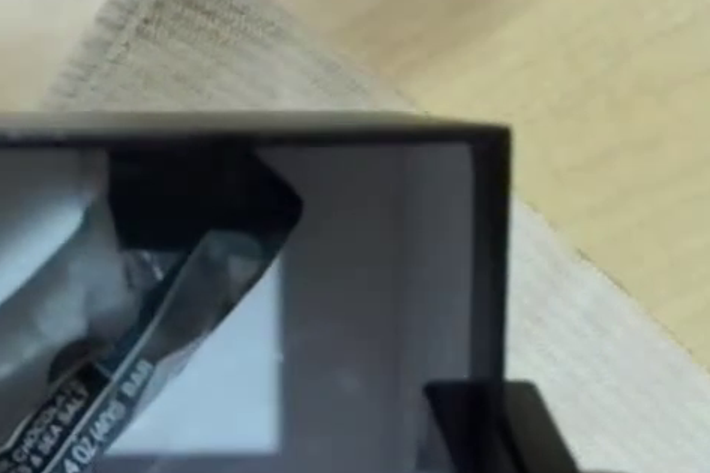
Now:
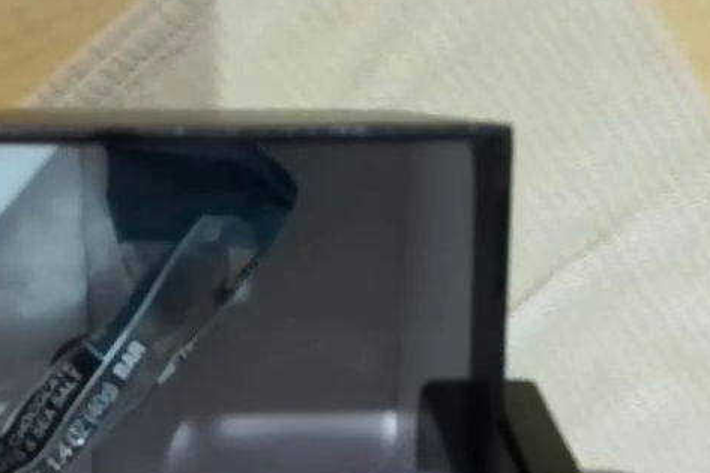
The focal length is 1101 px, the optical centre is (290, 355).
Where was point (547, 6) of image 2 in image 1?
hidden
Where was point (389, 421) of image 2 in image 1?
out of view
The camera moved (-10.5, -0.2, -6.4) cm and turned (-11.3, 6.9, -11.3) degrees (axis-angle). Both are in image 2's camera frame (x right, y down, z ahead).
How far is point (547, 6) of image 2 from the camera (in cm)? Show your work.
Match in image 1: hidden, so can't triangulate
Depth ≈ 41.0 cm
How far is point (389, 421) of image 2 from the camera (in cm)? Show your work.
Match in image 1: out of view, so can't triangulate
Depth ≈ 26.9 cm
